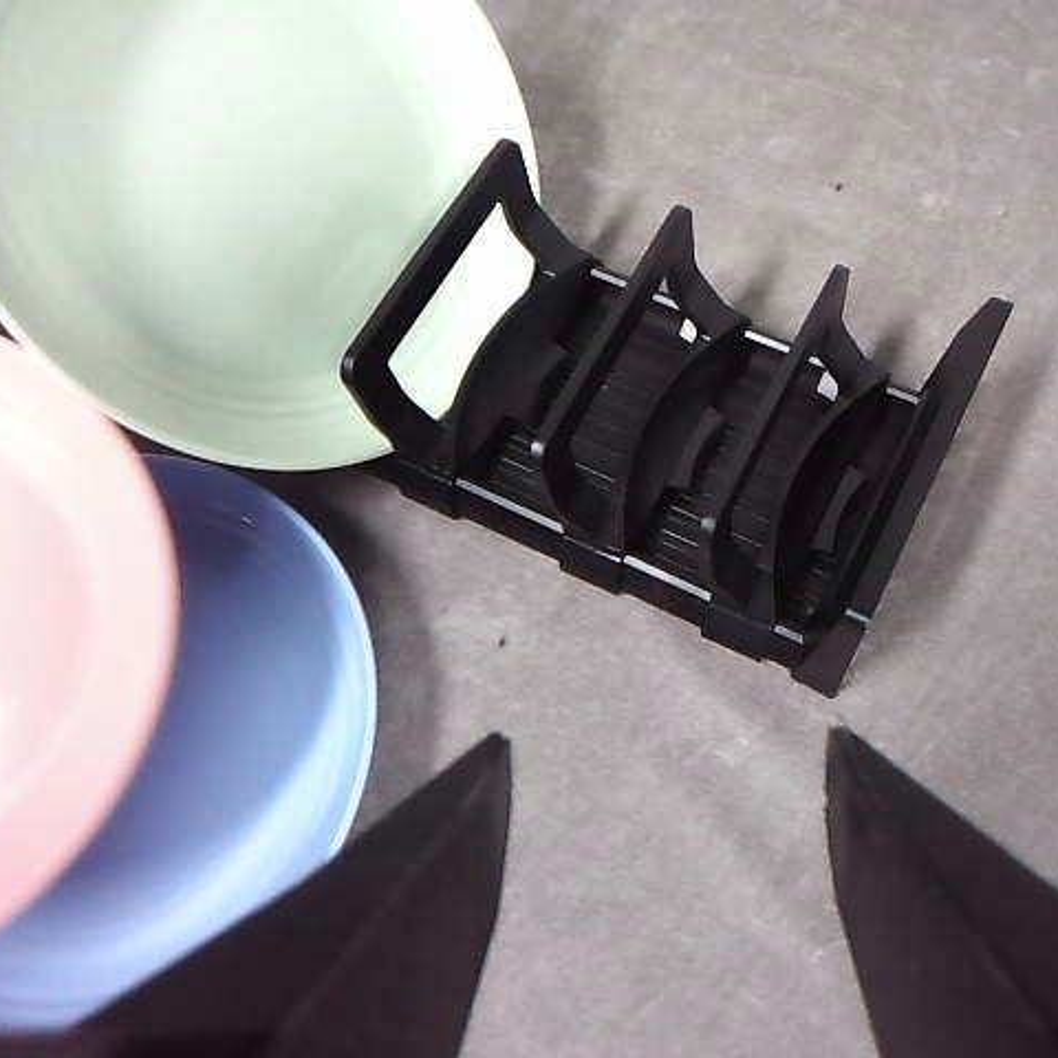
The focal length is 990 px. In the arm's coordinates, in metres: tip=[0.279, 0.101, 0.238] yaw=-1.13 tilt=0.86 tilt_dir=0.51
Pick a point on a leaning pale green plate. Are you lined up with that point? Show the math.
Leaning pale green plate: at (208, 210)
Spot straight below the gripper: (713, 940)
Gap right in the image ≈ -0.161 m
Gap up in the image ≈ 0.216 m
Image right, in the arm's axes = (cos(yaw), sin(yaw)) = (cos(-1.13), sin(-1.13)) = (0.427, -0.904)
Image up, in the arm's axes = (-sin(yaw), cos(yaw)) = (0.904, 0.427)
Move = gap right × image right + gap up × image up = -0.161 × (0.427, -0.904) + 0.216 × (0.904, 0.427) = (0.127, 0.238) m
New position = tip + move = (0.279, 0.101) + (0.127, 0.238) = (0.406, 0.339) m
Length of the move = √(0.127² + 0.238²) = 0.270 m
Lined up (within 0.02 m)? 0.270 ≥ 0.02, so no
